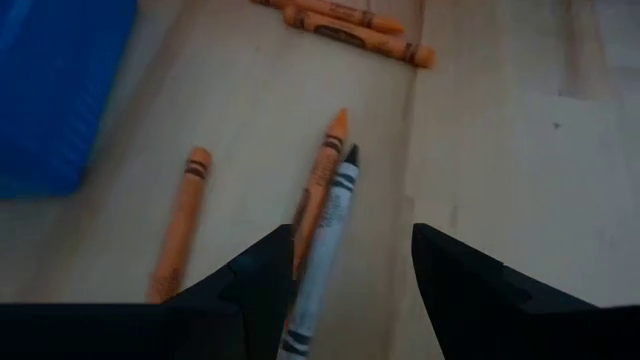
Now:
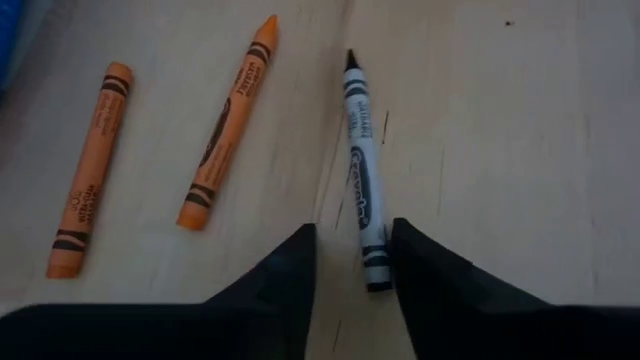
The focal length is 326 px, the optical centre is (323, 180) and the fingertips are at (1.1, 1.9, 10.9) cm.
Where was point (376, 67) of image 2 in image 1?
[439, 165]
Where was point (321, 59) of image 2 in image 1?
[389, 155]
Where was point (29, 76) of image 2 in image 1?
[113, 156]
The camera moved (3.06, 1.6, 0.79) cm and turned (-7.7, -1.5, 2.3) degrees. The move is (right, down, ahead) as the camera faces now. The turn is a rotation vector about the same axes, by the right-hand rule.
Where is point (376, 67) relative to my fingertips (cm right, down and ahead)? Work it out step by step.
Match in image 1: (439, 165)
Lens distortion: small
Without the rotation = (439, 165) rotated by (7.7, 1.5, -2.3) degrees = (449, 115)
Disparity in x = 449 - 376 = 73 px
Pixels from centre = 449 - 323 = 126 px
Depth = (focal length × move right - pixels from centre × move ahead) / disparity = (326 × 3.06 - 126 × 0.79) / 73 = (997.56 - 99.54) / 73 = 898.02 / 73 = 12.3 cm
Right of the camera = (x - centre x) × depth / focal length = (376 - 323) × 12.3 / 326 = 2.0 cm
Down from the camera = (y - centre y) × depth / focal length = (67 - 180) × 12.3 / 326 = -4.3 cm
Offset = (right, down, depth) - fingertips = (2.0, -4.3, 12.3) - (1.1, 1.9, 10.9) = (0.9, -6.2, 1.4) cm
Is that point where the fingertips would close? no
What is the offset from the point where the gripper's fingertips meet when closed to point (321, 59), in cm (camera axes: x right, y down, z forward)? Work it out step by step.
Match in image 1: (389, 155)
Lens distortion: small
Without the rotation = (389, 155) rotated by (7.7, 1.5, -2.3) degrees = (397, 107)
Disparity in x = 397 - 321 = 76 px
Pixels from centre = 397 - 323 = 74 px
Depth = (focal length × move right - pixels from centre × move ahead) / disparity = (326 × 3.06 - 74 × 0.79) / 76 = (997.56 - 58.46) / 76 = 939.1 / 76 = 12.4 cm
Right of the camera = (x - centre x) × depth / focal length = (321 - 323) × 12.4 / 326 = -0.1 cm
Down from the camera = (y - centre y) × depth / focal length = (59 - 180) × 12.4 / 326 = -4.6 cm
Offset = (right, down, depth) - fingertips = (-0.1, -4.6, 12.4) - (1.1, 1.9, 10.9) = (-1.2, -6.5, 1.5) cm
Is that point where the fingertips would close? no
